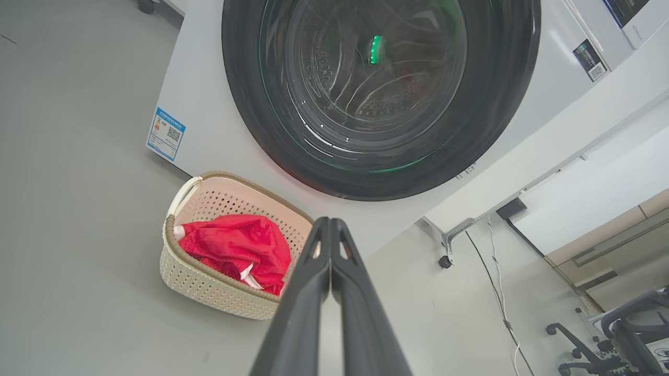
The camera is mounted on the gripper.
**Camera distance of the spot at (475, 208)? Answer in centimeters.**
109 centimeters, roughly.

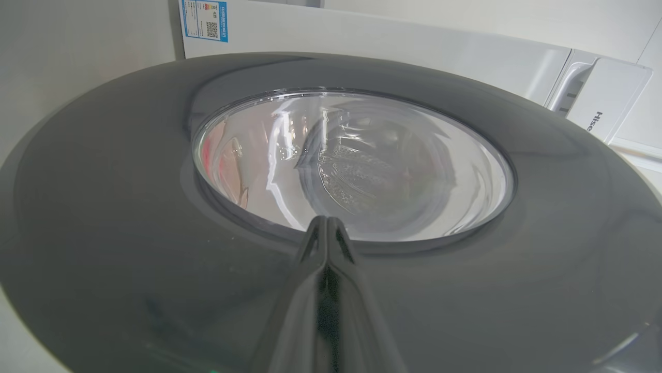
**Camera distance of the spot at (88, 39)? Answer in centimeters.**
34 centimeters, roughly.

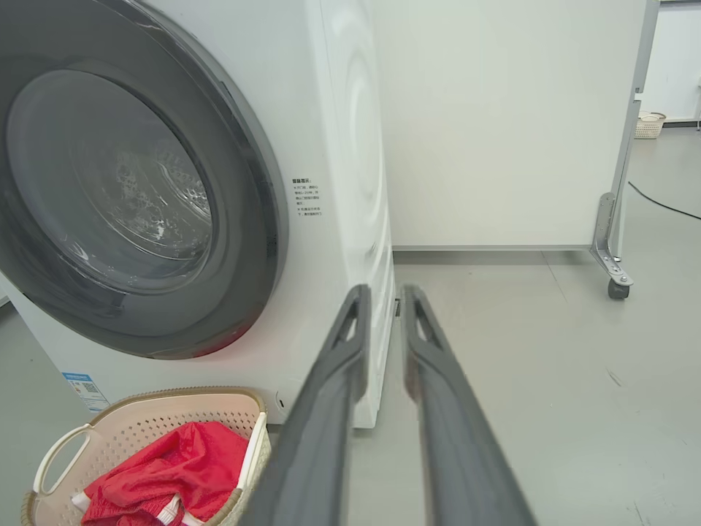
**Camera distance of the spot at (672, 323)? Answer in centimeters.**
68 centimeters, roughly.

